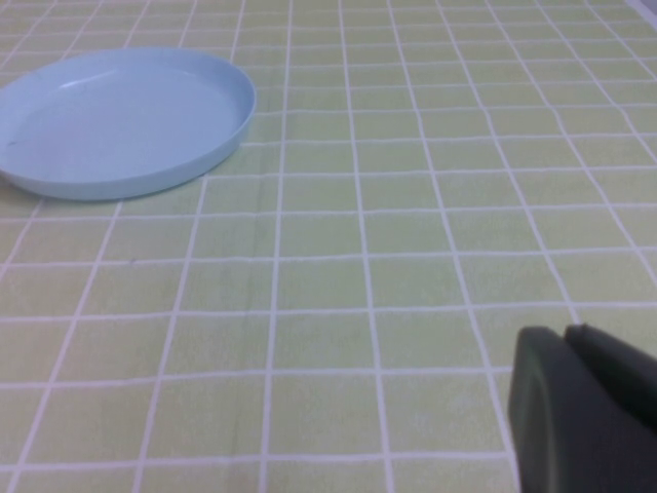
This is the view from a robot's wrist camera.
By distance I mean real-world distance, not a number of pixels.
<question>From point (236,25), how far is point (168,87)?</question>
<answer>14.2 centimetres</answer>
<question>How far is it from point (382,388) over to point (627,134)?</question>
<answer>27.9 centimetres</answer>
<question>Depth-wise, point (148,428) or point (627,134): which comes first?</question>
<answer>point (148,428)</answer>
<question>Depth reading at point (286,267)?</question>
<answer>33.5 centimetres</answer>
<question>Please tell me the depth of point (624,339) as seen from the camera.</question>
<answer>29.2 centimetres</answer>
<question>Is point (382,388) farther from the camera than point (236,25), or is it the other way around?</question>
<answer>point (236,25)</answer>
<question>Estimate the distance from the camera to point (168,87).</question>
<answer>49.2 centimetres</answer>
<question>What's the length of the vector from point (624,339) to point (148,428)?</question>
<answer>21.8 centimetres</answer>
